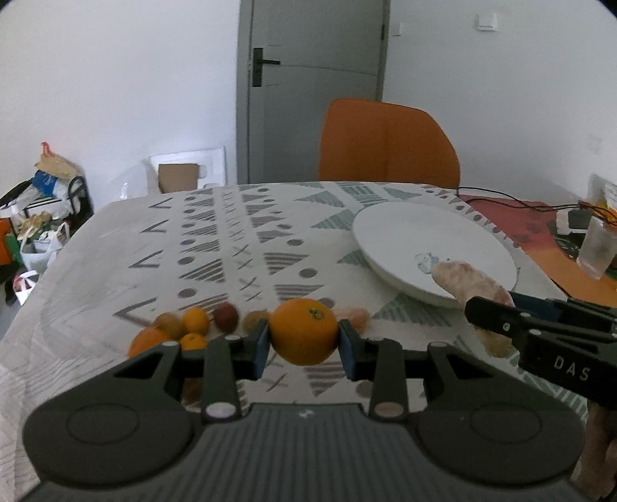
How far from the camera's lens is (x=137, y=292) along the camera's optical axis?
0.254m

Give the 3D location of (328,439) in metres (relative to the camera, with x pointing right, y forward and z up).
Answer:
(0.004, 0.050, -0.037)

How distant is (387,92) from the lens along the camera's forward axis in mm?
1489

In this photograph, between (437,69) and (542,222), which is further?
(437,69)

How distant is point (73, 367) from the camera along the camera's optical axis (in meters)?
0.170

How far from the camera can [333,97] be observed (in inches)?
59.49

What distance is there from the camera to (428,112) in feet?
3.939

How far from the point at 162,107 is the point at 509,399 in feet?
5.727

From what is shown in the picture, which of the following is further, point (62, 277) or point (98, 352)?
point (62, 277)

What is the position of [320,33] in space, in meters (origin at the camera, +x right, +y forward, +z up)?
(0.078, 1.265, 1.281)

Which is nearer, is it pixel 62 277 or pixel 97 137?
pixel 62 277

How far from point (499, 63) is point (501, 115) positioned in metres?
0.215

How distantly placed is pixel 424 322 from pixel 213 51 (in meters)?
1.634

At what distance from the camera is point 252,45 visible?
1228mm

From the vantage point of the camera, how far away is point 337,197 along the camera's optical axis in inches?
18.25

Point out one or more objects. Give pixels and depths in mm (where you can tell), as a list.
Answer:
- clear glass (596, 247)
- grey door (312, 85): 1443 mm
- dark reddish fruit (225, 315): 225 mm
- orange chair (385, 143): 790 mm
- patterned tablecloth (216, 247): 322 mm
- larger orange (148, 344)

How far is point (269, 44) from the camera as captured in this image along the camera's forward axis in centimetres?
124.6

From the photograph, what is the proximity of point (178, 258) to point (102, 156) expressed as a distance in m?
1.605
